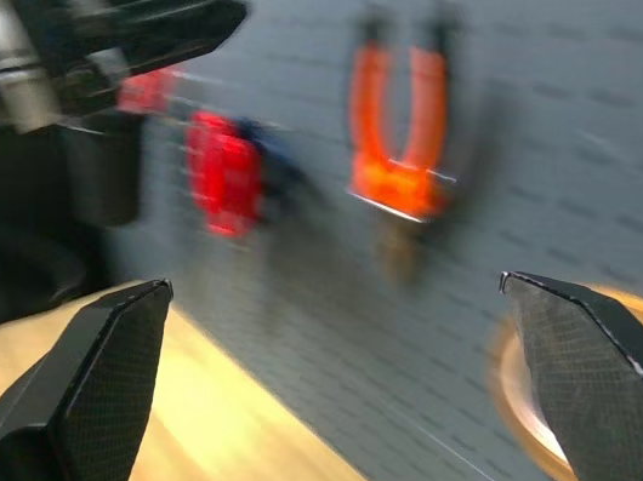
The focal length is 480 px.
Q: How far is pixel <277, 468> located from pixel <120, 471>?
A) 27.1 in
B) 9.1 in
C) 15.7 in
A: C) 15.7 in
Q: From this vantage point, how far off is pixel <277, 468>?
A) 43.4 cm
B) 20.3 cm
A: A) 43.4 cm
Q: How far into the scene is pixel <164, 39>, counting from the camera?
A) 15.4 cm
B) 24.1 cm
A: B) 24.1 cm
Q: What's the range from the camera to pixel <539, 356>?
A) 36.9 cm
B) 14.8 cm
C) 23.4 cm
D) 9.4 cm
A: D) 9.4 cm
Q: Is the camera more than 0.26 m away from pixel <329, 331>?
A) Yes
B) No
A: A) Yes
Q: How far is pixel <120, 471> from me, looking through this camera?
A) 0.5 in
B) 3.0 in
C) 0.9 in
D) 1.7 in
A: B) 3.0 in
